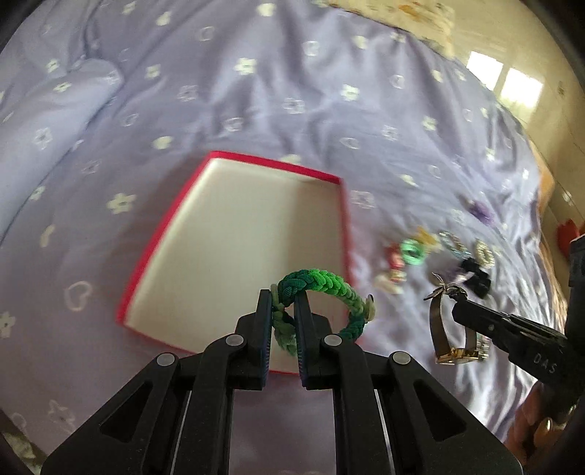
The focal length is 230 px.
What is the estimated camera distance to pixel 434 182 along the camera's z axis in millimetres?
430

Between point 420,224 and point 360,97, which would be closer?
point 420,224

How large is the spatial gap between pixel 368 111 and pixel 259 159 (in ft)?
1.053

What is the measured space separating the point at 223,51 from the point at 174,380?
53.7 cm

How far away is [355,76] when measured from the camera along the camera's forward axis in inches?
15.83

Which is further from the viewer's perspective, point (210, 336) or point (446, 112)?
point (446, 112)

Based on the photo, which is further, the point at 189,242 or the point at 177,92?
the point at 177,92

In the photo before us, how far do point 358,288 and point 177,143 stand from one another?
1.237 feet

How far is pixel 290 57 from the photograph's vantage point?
1.195ft

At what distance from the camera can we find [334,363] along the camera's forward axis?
72mm

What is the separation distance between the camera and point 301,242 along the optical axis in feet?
0.918

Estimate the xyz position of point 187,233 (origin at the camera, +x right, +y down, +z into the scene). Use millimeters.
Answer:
(-114, -8, 255)

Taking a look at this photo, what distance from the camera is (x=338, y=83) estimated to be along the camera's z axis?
406mm

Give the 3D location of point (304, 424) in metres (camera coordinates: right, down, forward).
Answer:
(0.019, 0.152, 0.141)

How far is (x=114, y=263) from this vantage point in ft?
0.674

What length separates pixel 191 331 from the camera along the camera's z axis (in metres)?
0.187

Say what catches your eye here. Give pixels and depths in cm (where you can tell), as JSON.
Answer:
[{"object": "lilac flowered bedspread", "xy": [255, 91], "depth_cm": 39.8}, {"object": "green braided bracelet", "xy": [329, 288]}, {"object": "watch", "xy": [437, 325]}, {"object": "shallow red box", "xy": [244, 243], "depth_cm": 26.3}]
